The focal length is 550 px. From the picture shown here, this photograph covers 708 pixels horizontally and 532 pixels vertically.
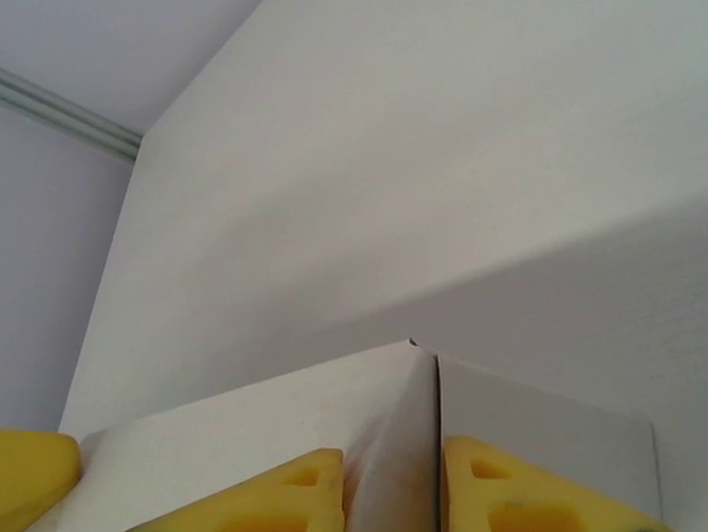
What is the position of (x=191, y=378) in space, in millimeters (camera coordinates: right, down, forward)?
(-118, 82, 410)

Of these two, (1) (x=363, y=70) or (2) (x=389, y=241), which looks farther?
(1) (x=363, y=70)

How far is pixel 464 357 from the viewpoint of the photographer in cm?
21.8

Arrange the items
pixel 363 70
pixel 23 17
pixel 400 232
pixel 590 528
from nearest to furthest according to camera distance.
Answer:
pixel 590 528 < pixel 400 232 < pixel 363 70 < pixel 23 17

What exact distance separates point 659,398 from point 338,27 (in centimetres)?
35.4

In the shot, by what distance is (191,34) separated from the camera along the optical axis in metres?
0.702

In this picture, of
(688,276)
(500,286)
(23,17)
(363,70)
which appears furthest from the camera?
(23,17)

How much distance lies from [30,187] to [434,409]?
0.819 metres

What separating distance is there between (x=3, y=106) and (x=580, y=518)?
0.896 metres

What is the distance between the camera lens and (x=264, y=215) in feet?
1.330

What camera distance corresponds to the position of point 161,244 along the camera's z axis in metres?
0.572

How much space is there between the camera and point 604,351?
17.4 cm

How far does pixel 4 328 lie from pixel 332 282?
0.585 metres

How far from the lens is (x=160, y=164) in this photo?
2.237 ft

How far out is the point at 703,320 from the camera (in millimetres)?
153

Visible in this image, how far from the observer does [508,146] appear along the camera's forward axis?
238 mm

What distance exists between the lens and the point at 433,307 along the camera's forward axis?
0.241m

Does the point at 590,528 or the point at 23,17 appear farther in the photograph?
the point at 23,17

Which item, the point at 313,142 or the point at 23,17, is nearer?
the point at 313,142

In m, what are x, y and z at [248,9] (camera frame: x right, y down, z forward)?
(-0.123, -0.298, 0.643)

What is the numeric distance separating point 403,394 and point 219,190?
42.8 cm

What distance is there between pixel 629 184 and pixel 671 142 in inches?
0.75

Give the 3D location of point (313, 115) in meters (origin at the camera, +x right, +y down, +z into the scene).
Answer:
(-0.029, -0.108, 0.398)
